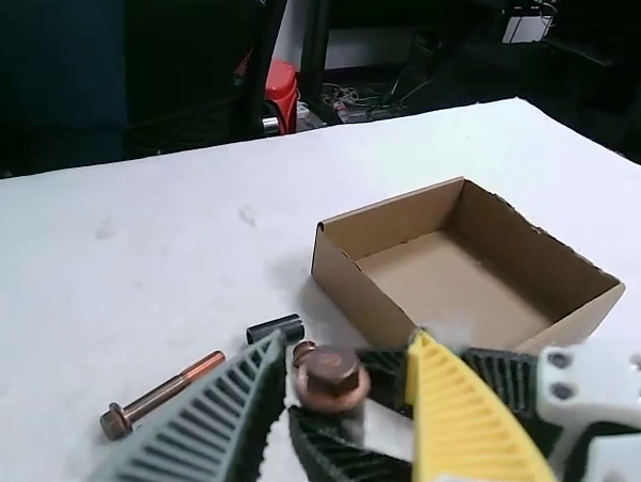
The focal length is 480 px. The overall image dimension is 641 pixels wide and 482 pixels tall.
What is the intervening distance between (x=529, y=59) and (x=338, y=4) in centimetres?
95.4

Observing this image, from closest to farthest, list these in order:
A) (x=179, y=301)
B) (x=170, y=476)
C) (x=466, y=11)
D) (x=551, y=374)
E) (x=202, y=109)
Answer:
(x=170, y=476)
(x=551, y=374)
(x=179, y=301)
(x=202, y=109)
(x=466, y=11)

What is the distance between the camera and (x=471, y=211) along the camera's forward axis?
461 mm

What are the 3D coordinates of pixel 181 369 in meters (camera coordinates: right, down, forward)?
(-0.096, 0.089, 0.334)

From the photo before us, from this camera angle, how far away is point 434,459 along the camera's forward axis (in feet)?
0.264

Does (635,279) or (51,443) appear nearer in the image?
(51,443)

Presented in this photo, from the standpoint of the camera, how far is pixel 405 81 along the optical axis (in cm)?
241.7

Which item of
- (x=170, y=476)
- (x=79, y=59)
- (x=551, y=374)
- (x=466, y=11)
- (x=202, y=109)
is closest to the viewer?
(x=170, y=476)

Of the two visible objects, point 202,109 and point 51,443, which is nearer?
point 51,443

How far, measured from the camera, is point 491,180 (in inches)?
22.72

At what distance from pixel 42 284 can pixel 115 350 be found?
93 mm

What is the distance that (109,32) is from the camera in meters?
0.528

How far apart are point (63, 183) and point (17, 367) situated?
0.723 ft

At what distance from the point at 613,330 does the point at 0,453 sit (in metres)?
0.463

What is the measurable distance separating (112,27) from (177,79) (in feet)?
0.529

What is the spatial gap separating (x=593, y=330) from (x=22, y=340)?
439mm

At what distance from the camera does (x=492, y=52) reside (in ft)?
5.577

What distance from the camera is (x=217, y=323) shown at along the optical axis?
365mm

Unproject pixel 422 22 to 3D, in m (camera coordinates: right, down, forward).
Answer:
(0.501, -1.073, 2.385)

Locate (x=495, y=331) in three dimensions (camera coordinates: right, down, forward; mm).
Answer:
(143, 74, 394)

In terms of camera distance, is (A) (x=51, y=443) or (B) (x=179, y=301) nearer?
(A) (x=51, y=443)

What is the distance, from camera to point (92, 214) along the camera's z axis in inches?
17.47

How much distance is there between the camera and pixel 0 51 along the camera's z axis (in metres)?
0.485
